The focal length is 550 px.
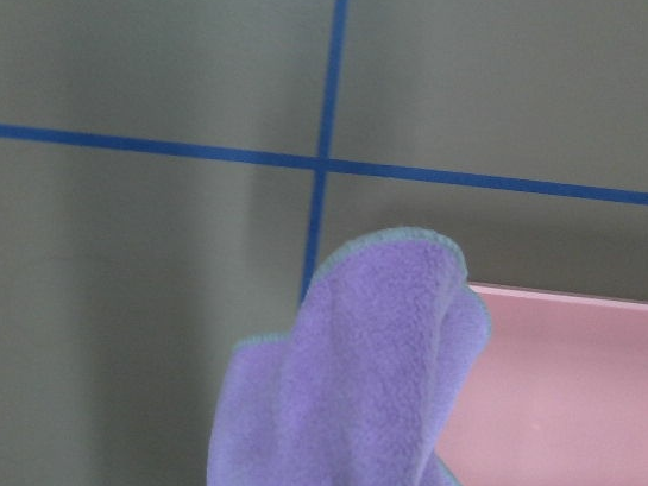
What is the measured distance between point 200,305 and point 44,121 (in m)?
0.17

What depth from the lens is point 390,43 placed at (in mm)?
411

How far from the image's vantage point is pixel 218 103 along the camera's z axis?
16.01 inches

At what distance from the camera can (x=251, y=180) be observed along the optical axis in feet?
1.36

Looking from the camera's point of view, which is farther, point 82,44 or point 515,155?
point 515,155

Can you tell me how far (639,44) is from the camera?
1.396 ft

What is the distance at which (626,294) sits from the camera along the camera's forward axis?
0.44 meters

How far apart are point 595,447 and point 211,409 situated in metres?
0.31

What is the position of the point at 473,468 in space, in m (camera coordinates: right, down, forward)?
(0.120, 0.181, 0.439)

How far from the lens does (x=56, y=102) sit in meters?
0.40

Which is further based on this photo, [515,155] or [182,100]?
[515,155]

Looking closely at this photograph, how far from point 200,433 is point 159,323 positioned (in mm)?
94

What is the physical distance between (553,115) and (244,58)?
9.51 inches

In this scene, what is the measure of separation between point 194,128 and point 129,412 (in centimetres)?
22.8

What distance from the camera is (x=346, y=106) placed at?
41.3 centimetres

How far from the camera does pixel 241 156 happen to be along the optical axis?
0.41 m

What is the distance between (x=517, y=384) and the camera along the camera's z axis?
43.3 centimetres

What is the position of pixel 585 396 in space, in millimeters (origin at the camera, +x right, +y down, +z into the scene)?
(210, 123, 440)

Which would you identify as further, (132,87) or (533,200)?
(533,200)

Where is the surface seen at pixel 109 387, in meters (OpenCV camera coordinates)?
(-0.167, 0.114, 0.428)

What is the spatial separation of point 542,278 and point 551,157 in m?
0.10
